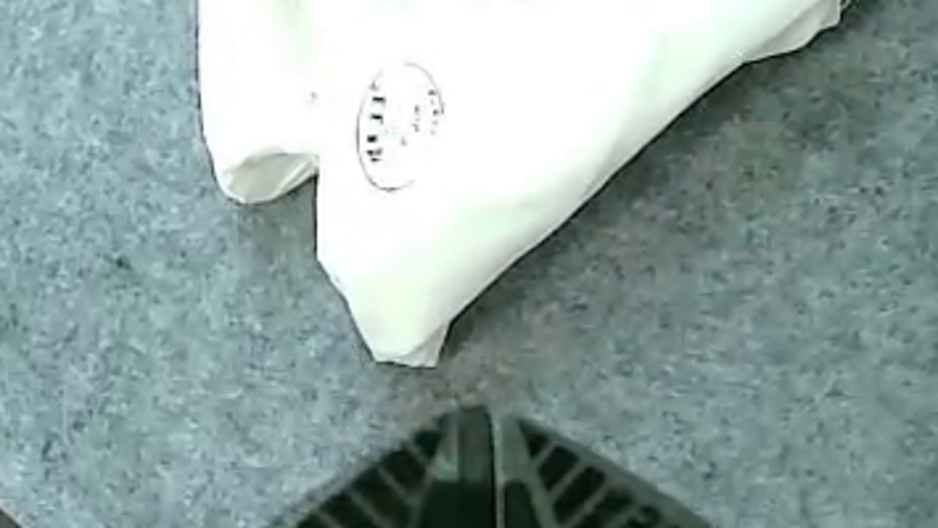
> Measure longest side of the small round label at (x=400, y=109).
It measures roughly 2.5cm.
